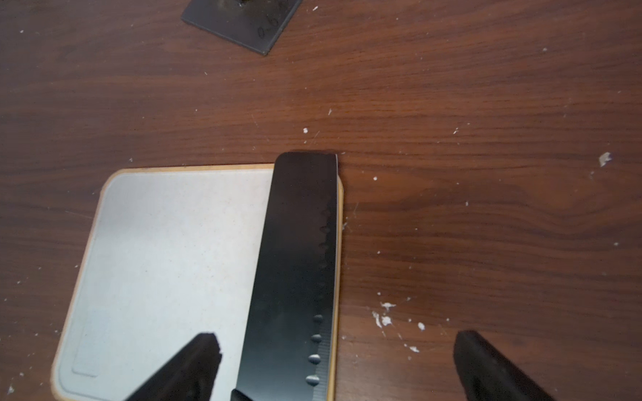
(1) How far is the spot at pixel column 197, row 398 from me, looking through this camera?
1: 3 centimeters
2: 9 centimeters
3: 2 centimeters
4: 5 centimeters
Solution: 2
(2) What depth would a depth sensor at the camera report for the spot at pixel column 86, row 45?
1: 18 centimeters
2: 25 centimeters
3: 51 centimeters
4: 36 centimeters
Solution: 4
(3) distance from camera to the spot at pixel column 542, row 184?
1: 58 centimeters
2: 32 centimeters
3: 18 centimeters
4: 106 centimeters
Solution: 3
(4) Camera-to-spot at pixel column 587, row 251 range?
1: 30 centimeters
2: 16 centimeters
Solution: 2
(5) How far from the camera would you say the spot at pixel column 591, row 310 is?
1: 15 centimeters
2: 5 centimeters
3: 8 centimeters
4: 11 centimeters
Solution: 1
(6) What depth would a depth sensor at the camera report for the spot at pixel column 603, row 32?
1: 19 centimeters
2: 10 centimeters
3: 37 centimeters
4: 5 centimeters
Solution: 1
